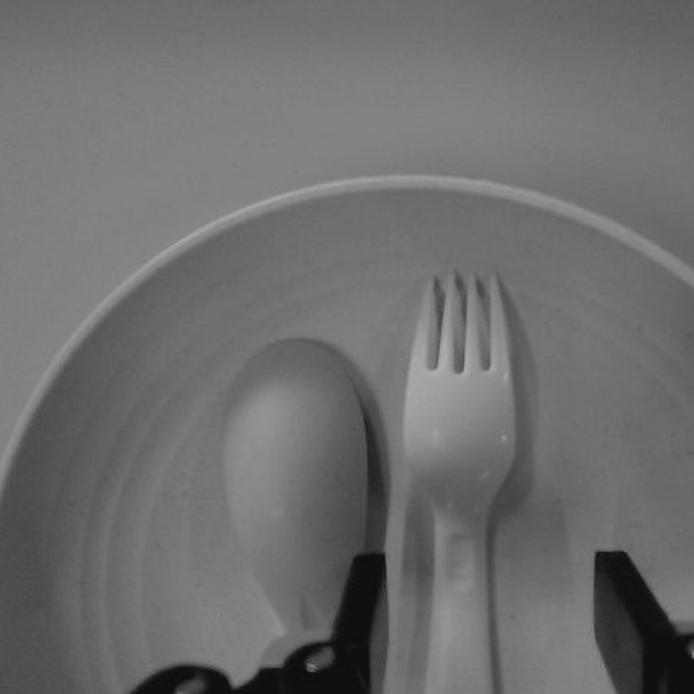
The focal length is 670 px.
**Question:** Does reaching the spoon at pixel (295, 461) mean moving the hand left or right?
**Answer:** Left.

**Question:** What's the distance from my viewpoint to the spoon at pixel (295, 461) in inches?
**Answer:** It's roughly 6 inches from the lens.

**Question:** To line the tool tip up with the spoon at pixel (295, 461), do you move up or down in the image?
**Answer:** I'd say up.

